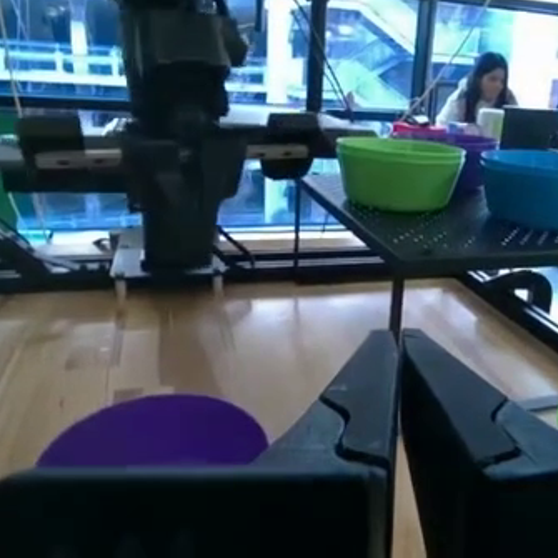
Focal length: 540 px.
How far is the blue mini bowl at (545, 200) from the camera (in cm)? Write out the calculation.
Real span ~ 4.9 cm
Edge pixels: (549, 229), (553, 171)
Span in pixels = sqrt((553 - 549)**2 + (229 - 171)**2) = 58 px
Depth = focal length * real span / span in pixels = 540 * 4.9 / 58 = 45.6 cm
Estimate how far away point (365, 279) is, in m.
0.71
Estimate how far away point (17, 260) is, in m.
0.59
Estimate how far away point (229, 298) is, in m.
0.62
